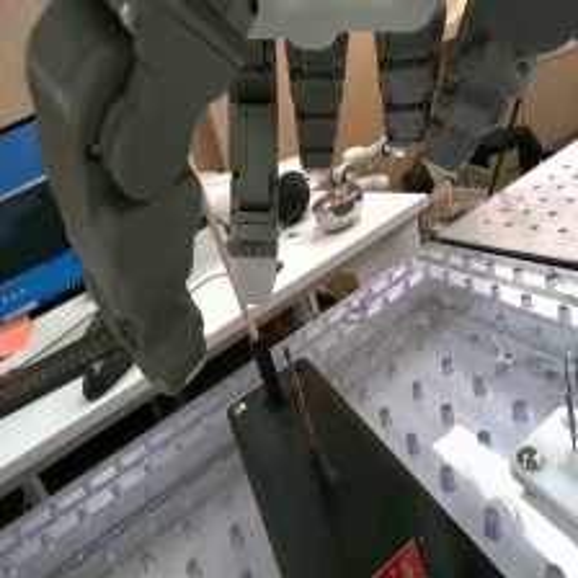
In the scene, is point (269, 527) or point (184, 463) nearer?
point (269, 527)

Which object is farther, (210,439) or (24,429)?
(24,429)

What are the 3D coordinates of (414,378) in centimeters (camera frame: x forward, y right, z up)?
(23.1, 7.9, -4.5)

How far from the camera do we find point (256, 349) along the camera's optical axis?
0.773 feet

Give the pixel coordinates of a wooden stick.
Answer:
[218, 230]

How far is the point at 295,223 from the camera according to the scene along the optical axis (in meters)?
0.94

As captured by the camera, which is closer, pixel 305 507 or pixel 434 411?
pixel 305 507

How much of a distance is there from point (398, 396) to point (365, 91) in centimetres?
286.9

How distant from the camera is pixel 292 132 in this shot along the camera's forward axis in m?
2.49

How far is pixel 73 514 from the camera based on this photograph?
25.6cm

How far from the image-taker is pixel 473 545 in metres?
0.13

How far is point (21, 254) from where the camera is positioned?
2.710 feet

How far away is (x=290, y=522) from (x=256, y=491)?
30 millimetres

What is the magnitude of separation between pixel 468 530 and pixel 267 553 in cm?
9.3

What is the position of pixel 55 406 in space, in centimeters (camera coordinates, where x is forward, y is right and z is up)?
(60.5, -41.0, -15.5)

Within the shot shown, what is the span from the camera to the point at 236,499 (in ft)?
0.68

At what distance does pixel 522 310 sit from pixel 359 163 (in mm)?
2467

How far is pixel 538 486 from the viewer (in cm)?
14.2
